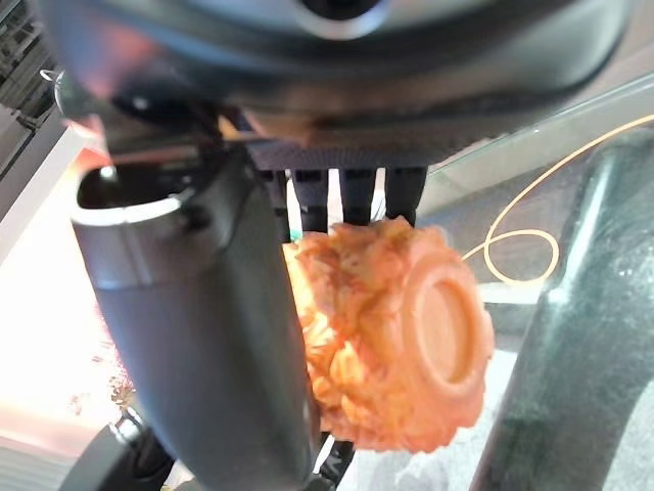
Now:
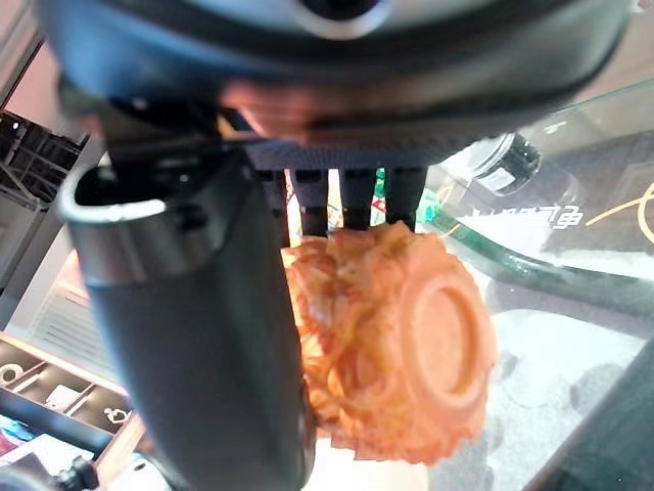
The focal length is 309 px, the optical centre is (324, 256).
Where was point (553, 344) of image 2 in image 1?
hidden
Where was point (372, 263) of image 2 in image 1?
moved
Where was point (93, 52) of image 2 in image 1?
on the gripper
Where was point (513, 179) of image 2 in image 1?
hidden
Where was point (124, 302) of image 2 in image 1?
on the gripper
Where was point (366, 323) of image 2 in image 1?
moved
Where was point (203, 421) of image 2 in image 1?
on the gripper
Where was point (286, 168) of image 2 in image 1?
on the gripper
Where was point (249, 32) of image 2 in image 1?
on the gripper
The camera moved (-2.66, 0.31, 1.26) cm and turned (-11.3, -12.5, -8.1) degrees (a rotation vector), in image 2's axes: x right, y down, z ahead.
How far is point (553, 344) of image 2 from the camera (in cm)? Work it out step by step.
In image 1: hidden, so can't triangulate
Depth ≈ 26.3 cm
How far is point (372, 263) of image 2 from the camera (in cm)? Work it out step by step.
In image 1: it moved, so can't triangulate
Depth ≈ 10.7 cm
